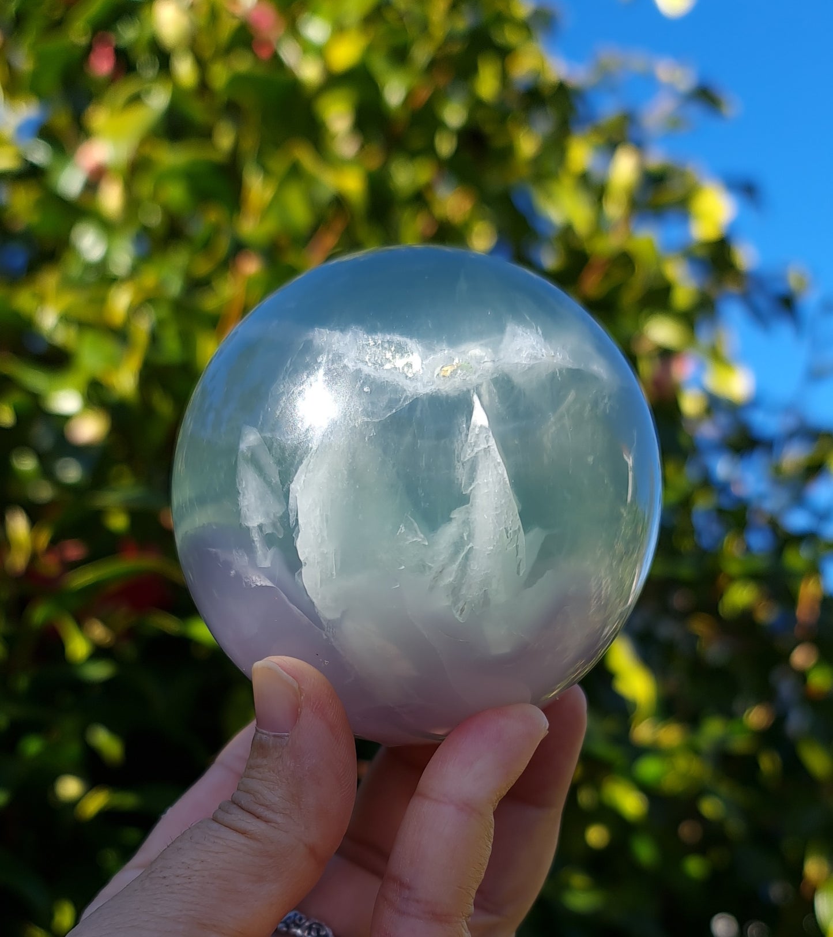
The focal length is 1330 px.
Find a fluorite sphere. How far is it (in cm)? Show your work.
Position in the image: (420, 487)
Edges: (187, 412), (648, 562)
Size in the image = √((648 - 187)² + (562 - 412)²) = 485 px
Actual size ≈ 7.9 cm
Depth = focal length · actual size / size in the image = 1330 · 7.9 / 485 = 21.7 cm
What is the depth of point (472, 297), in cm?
22.3
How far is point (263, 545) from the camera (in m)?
0.216
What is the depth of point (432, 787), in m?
0.222
